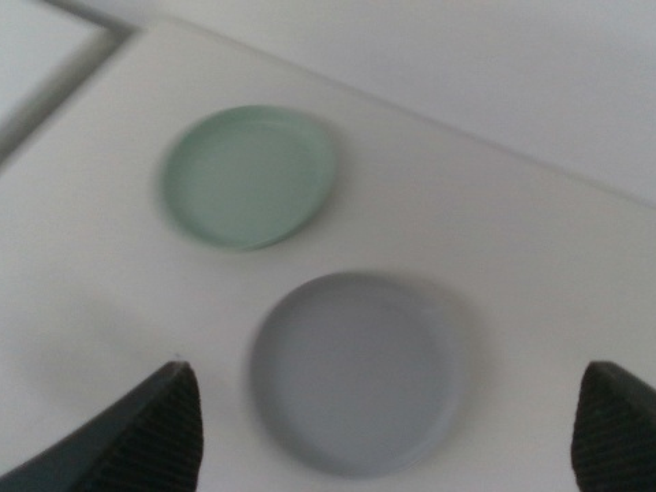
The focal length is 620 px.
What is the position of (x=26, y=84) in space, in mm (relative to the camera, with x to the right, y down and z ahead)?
(-377, -203, 789)

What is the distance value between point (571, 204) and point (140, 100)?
50.8cm

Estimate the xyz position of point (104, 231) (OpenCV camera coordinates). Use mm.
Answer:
(-232, -15, 652)

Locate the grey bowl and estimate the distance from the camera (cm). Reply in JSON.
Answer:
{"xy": [356, 368], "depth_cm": 52.6}

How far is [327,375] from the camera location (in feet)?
1.727

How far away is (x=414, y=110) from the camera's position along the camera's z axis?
0.665 metres

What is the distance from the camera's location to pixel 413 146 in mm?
654

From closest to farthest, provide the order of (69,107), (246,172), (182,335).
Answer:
(182,335)
(246,172)
(69,107)

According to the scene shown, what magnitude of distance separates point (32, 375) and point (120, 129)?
11.84 inches

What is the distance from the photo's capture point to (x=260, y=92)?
0.732 metres

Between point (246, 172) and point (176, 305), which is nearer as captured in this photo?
point (176, 305)

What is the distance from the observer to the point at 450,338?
527 millimetres

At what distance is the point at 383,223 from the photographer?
0.608 metres

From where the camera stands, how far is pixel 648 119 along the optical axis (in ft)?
1.635

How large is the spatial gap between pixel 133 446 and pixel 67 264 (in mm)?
597

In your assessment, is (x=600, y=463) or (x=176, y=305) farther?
(x=176, y=305)

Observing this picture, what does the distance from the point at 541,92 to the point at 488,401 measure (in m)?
0.271

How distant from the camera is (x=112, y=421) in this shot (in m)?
0.093

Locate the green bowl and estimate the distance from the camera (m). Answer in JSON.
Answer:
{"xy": [249, 175], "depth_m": 0.664}
